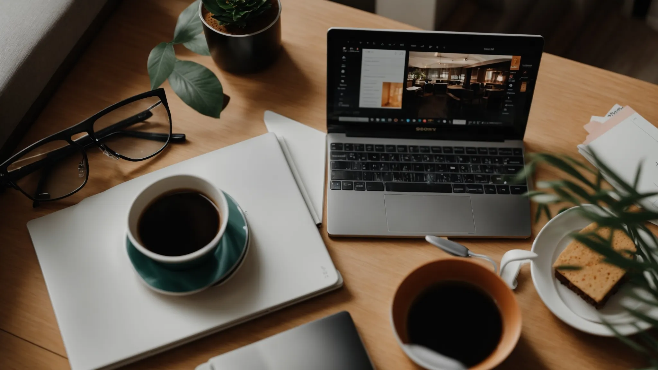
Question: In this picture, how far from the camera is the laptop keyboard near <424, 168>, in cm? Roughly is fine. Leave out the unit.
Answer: 99

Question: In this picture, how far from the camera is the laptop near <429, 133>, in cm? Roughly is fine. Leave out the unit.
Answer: 101

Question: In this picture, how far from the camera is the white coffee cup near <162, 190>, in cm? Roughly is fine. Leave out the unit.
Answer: 89

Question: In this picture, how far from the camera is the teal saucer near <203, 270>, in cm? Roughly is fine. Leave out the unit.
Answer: 89

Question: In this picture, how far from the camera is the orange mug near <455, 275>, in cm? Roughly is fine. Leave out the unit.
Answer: 85

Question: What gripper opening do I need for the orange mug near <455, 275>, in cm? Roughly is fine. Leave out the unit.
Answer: 12

